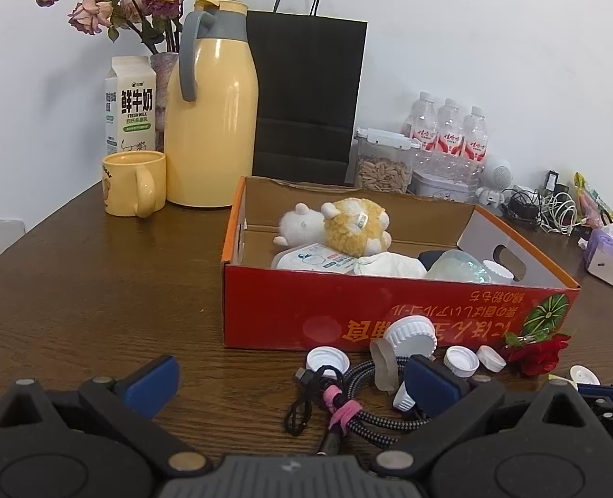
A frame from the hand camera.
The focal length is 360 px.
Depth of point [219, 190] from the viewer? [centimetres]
Looks like 50.0 cm.

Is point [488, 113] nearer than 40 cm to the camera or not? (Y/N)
N

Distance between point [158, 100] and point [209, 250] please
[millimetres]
About 333 mm apart.

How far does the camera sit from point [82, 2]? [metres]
Maybe 0.364 m.

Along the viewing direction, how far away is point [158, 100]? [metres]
About 0.538 m.

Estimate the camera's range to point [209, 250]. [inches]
Maybe 15.4 in.

